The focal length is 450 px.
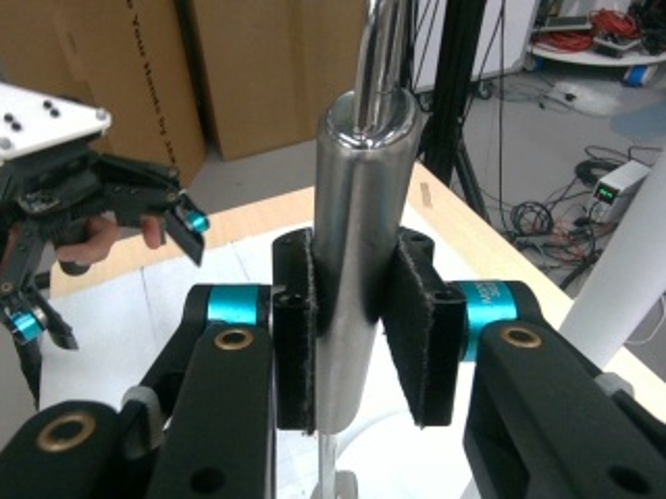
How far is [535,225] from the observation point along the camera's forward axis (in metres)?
1.69

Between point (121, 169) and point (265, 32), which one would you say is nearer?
point (121, 169)

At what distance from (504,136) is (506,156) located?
0.18 meters

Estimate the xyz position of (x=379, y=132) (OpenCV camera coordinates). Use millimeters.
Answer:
(8, -19, 75)

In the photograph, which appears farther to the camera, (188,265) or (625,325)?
(188,265)

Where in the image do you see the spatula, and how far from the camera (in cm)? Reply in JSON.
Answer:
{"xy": [361, 238], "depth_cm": 8.7}

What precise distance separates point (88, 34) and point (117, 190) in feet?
3.47

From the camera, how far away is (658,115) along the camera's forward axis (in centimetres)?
230.8

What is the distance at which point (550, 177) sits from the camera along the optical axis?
194.1 centimetres

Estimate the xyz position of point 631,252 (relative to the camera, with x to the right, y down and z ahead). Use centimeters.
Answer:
(8.4, 0.1, 13.3)

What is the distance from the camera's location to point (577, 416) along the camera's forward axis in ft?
0.18

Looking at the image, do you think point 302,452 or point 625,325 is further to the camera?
point 302,452

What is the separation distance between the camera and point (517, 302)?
0.269ft

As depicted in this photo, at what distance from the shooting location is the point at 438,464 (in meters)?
0.39

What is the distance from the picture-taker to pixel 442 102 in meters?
1.41

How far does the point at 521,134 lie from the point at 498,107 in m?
0.28

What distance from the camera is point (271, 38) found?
67.42 inches

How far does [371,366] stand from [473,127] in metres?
2.02
